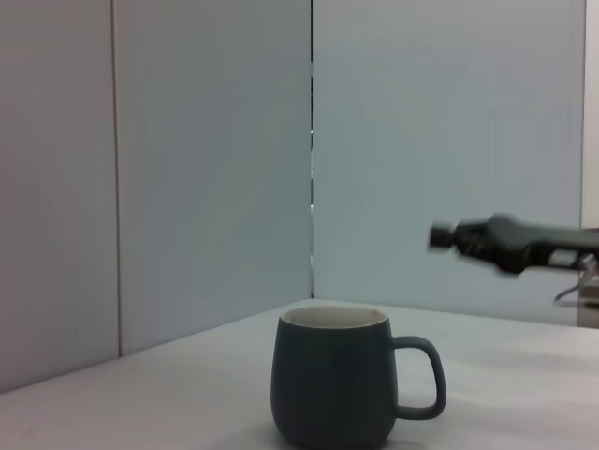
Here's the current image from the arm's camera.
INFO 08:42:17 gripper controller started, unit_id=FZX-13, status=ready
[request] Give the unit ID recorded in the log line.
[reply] FZX-13
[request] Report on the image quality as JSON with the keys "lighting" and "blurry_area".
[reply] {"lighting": "fairly even", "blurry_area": "the black object on the right"}
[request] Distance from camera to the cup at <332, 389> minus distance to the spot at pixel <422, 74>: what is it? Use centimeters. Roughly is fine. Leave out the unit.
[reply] -44
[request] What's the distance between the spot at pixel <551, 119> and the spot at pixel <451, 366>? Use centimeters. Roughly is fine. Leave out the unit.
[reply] 37
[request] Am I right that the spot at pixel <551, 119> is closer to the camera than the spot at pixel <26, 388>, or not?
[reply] No.
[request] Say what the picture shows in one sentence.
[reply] A dark grey mug stands on a white surface, with pale panels behind it and a blurry black device reaching in from the right.
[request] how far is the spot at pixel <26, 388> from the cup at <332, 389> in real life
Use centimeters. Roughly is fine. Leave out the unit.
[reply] 31
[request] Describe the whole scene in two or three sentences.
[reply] A dark, blue-grey mug with a light interior sits on a white surface, its handle pointing right. Tall, pale grey-white panels stand behind it, with visible seams between them. A blurry black mechanical-looking object extends in from the right edge.
